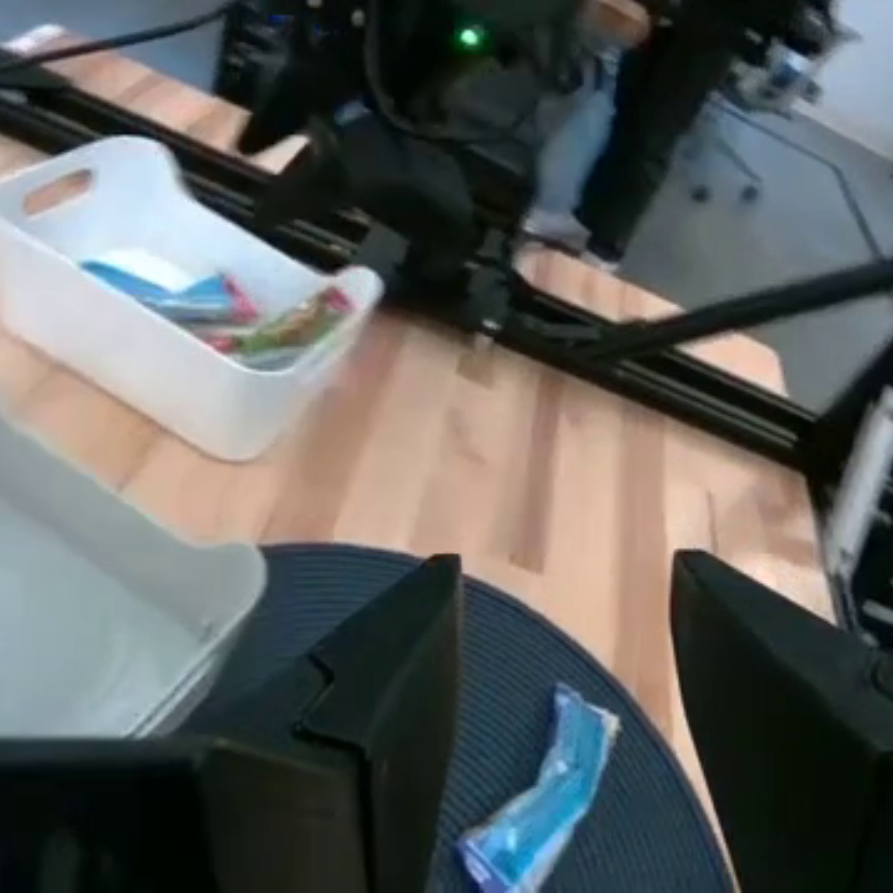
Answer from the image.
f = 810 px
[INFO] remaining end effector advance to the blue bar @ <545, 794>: 0.21 metres
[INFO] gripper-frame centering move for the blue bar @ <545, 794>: right by 0.01 metres, down by 0.23 metres
